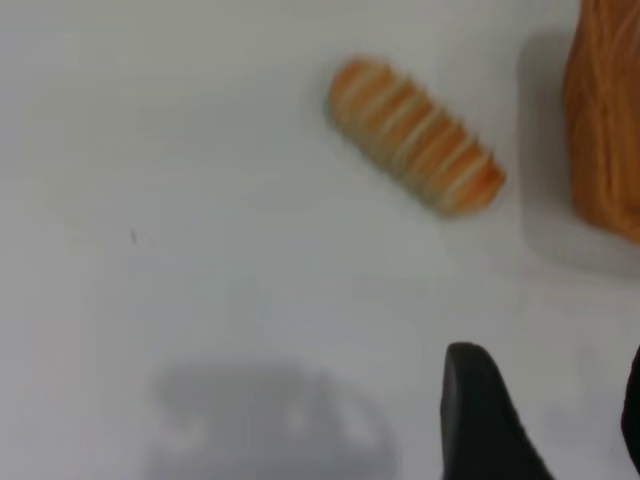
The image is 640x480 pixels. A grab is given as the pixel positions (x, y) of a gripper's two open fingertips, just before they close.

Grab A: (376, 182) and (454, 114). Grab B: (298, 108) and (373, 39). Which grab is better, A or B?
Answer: A

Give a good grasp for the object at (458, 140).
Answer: [[372, 179], [447, 107]]

